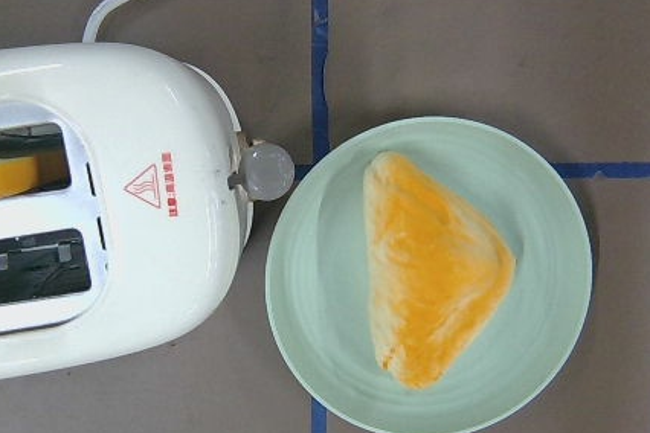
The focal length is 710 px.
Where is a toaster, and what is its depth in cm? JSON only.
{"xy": [32, 208], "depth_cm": 27.8}
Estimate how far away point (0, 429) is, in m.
0.447
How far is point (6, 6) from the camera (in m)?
0.412
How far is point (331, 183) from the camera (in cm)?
42.4
